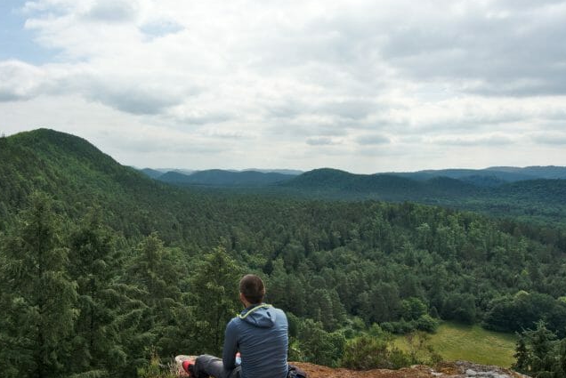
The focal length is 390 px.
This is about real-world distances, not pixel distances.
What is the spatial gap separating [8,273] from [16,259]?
1.51 ft

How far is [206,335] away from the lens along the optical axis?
1870cm

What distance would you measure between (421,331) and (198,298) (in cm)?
7325

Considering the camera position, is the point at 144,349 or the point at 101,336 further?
the point at 144,349

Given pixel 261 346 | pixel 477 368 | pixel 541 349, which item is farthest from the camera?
pixel 541 349

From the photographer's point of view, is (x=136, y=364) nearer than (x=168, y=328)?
Yes

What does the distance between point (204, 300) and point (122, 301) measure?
611cm

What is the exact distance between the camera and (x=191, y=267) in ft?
190

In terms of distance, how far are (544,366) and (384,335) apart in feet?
150

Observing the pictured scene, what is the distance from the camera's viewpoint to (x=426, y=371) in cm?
741

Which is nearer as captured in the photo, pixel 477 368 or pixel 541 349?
pixel 477 368

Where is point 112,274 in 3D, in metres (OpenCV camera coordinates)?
(-6.79, 3.46, 14.63)

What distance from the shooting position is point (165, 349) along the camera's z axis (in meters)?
18.7

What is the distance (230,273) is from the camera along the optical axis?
2024 cm

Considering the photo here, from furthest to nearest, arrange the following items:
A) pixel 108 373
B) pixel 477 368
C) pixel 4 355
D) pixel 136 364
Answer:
pixel 136 364
pixel 108 373
pixel 4 355
pixel 477 368

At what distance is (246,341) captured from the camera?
5548 millimetres

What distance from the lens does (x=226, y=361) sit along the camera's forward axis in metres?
5.87

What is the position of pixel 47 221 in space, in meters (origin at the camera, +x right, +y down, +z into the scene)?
(-7.18, 1.05, 10.96)

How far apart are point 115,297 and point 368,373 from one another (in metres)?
9.75

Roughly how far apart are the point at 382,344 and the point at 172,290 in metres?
13.3

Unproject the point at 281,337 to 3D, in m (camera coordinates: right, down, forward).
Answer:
(-0.06, 2.17, 5.68)

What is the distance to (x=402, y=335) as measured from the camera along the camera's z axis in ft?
265

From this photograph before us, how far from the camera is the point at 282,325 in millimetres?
5814
